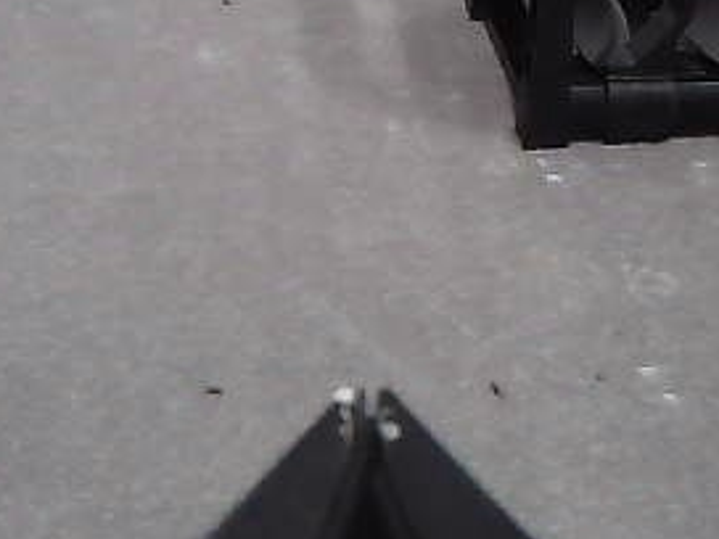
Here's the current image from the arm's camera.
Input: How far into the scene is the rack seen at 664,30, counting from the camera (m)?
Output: 0.420
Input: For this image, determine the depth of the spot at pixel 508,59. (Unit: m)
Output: 0.455
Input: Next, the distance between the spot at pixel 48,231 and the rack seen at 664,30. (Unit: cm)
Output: 22.2
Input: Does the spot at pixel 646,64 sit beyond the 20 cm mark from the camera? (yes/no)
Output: Yes
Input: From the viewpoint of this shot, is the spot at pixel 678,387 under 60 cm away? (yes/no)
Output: Yes
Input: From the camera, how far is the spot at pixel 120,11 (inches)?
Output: 19.5
